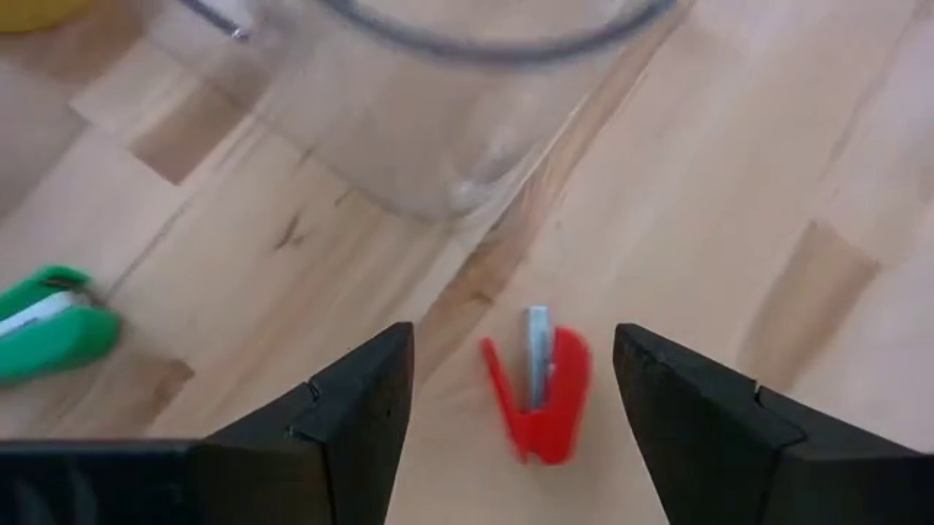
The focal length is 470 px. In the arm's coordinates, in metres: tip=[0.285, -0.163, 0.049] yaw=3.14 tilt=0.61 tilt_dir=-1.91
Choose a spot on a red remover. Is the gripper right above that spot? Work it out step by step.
Red remover: pixel (539, 394)
Spot straight below the gripper: (462, 358)
Error right in the image: about 0.023 m
Error up in the image: about -0.012 m
Image right, in the arm's axes = (cos(yaw), sin(yaw)) = (cos(3.14), sin(3.14)) = (-1.000, 0.002)
Image up, in the arm's axes = (-sin(yaw), cos(yaw)) = (-0.002, -1.000)
Move = error right * image right + error up * image up = 0.023 * (-1.000, 0.002) + (-0.012) * (-0.002, -1.000) = (-0.023, 0.012) m
Target = tip + move = (0.285, -0.163) + (-0.023, 0.012) = (0.262, -0.151) m
Length of the move = sqrt((-0.023)^2 + 0.012^2) = 0.026 m
Lined up (within 0.02 m)? 0.026 >= 0.02, so no
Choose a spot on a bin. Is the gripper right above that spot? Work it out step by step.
Bin: pixel (437, 118)
Spot straight below the gripper: (462, 358)
Error right in the image: about -0.011 m
Error up in the image: about 0.090 m
Image right, in the arm's axes = (cos(yaw), sin(yaw)) = (cos(3.14), sin(3.14)) = (-1.000, 0.002)
Image up, in the arm's axes = (-sin(yaw), cos(yaw)) = (-0.002, -1.000)
Move = error right * image right + error up * image up = -0.011 * (-1.000, 0.002) + 0.090 * (-0.002, -1.000) = (0.011, -0.090) m
Target = tip + move = (0.285, -0.163) + (0.011, -0.090) = (0.296, -0.253) m
Length of the move = sqrt(0.011^2 + (-0.090)^2) = 0.091 m
Lined up (within 0.02 m)? 0.091 >= 0.02, so no
